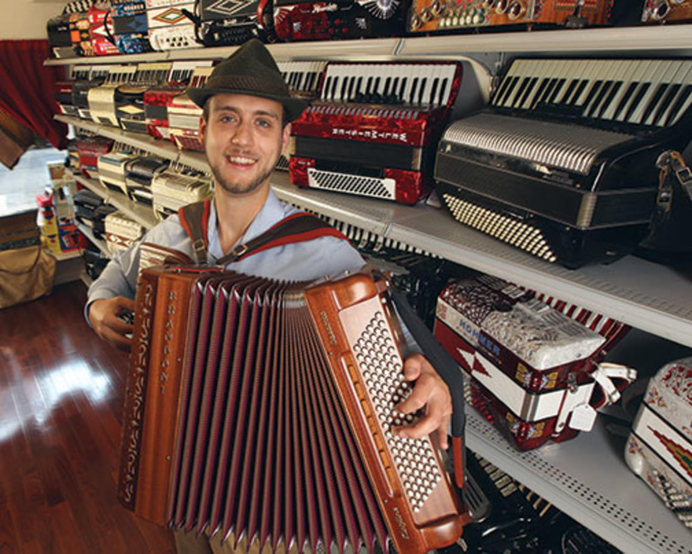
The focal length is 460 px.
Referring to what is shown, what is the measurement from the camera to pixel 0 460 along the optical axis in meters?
2.69

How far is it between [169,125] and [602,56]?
241cm

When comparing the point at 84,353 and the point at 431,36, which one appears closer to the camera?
the point at 431,36

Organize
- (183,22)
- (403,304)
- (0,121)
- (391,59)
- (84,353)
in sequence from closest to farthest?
(403,304) → (391,59) → (183,22) → (84,353) → (0,121)

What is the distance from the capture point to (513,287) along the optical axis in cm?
146

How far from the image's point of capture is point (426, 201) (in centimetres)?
161

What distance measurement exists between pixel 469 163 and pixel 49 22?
4.87m

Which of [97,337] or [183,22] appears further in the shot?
[97,337]

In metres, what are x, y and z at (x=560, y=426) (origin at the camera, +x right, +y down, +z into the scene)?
(0.59, 0.41, 1.27)

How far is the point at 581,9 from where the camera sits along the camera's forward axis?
3.61 feet

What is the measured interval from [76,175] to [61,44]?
1205 mm

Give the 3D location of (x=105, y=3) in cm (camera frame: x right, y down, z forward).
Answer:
(-192, -219, 369)

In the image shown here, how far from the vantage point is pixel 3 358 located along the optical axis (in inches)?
145

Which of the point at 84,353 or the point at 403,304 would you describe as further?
the point at 84,353

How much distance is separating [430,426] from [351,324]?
0.27 meters

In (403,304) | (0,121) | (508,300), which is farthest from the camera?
(0,121)

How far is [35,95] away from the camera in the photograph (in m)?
4.86

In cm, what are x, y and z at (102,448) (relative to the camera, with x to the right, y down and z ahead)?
(-148, 104, 279)

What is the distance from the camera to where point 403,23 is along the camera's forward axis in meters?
1.53

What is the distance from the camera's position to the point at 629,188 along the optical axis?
989 millimetres

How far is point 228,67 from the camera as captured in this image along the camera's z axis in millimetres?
1339

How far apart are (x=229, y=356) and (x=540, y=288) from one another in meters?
0.76

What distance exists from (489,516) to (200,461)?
1039 millimetres
